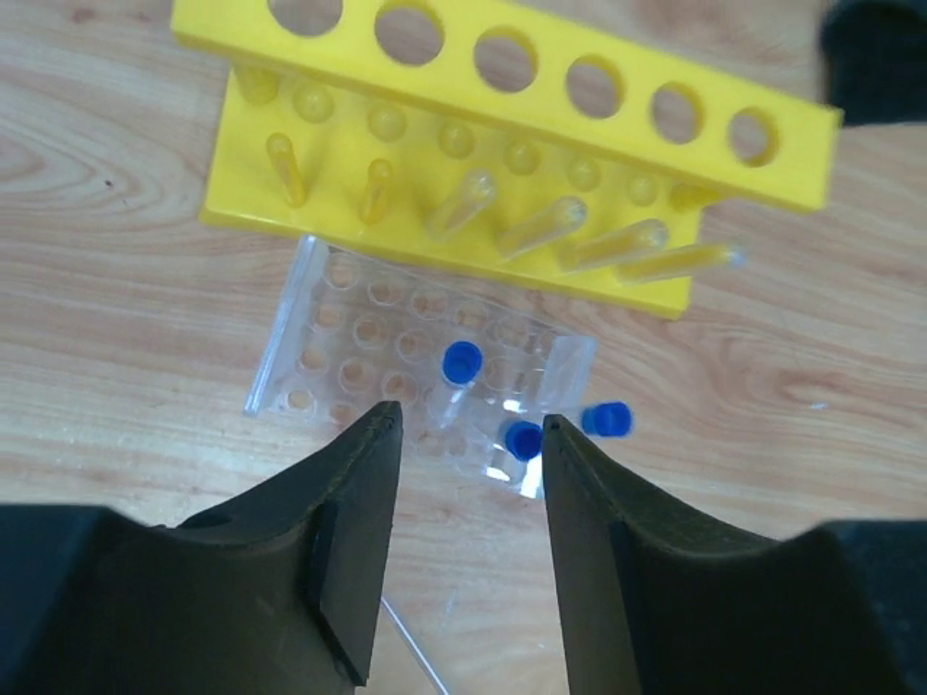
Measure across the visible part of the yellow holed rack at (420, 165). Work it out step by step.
True size ≈ 23.9 cm
Edge pixels: (227, 85), (819, 207)
Size in pixels = sqrt((819 - 227)^2 + (207 - 85)^2) = 604 px
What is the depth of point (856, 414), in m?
0.330
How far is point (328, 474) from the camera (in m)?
0.097
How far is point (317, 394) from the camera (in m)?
0.257
